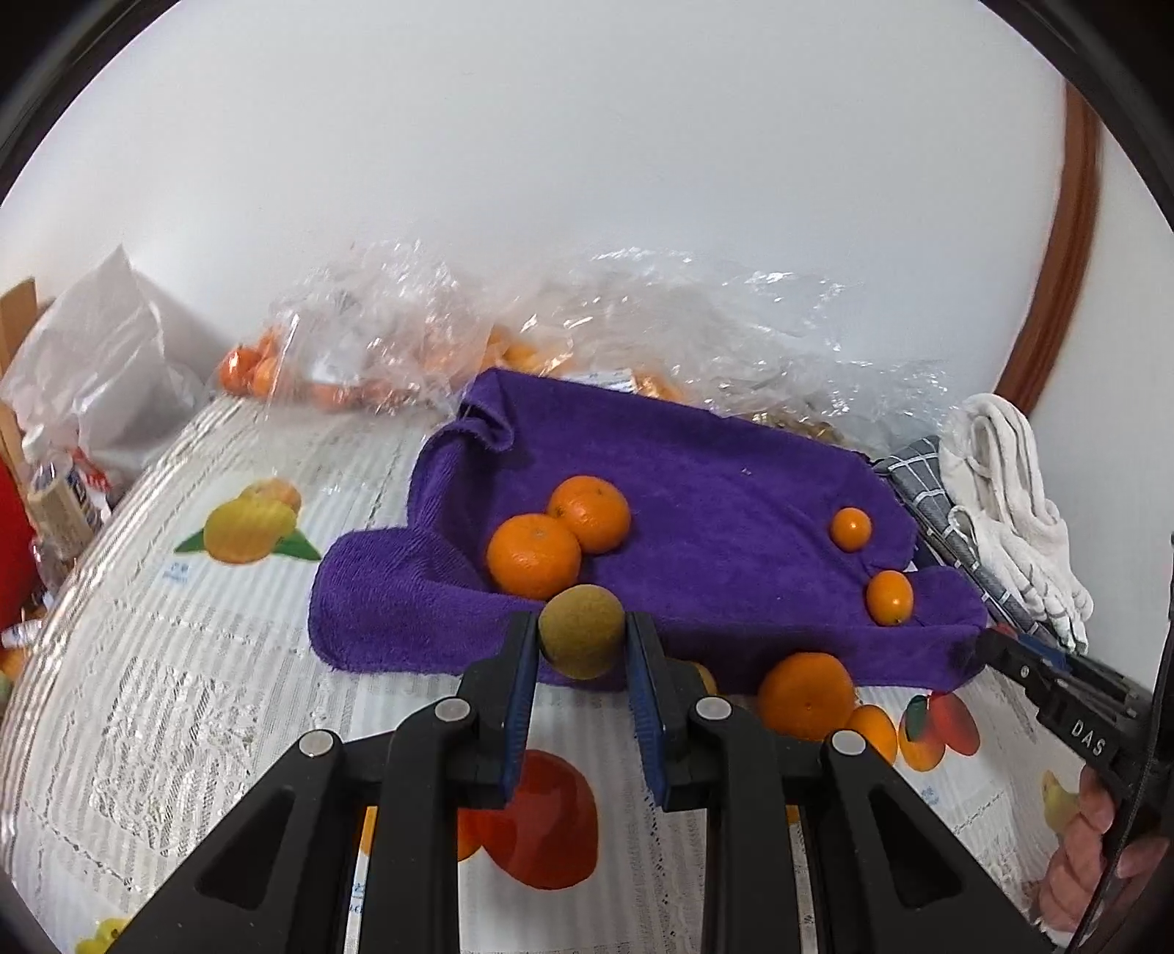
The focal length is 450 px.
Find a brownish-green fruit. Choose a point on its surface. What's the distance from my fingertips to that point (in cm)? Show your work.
Where the fingertips would meet: pixel (581, 625), depth ≈ 13.1 cm
Brownish-green fruit: pixel (580, 631), depth ≈ 11.0 cm
Ahead = object depth - fingertip depth = 11.0 - 13.1 = -2.1 cm
Right of the fingertips ≈ 0.0 cm
Down from the fingertips ≈ -0.4 cm
Distance = √(ahead² + right² + down²) = √((-2.1)² + 0.0² + (-0.4)²) = 2.1 cm
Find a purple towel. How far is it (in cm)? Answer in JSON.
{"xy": [704, 469], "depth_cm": 32.3}
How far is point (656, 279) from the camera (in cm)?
34.8
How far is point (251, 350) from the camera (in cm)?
27.1
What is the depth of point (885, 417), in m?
0.345
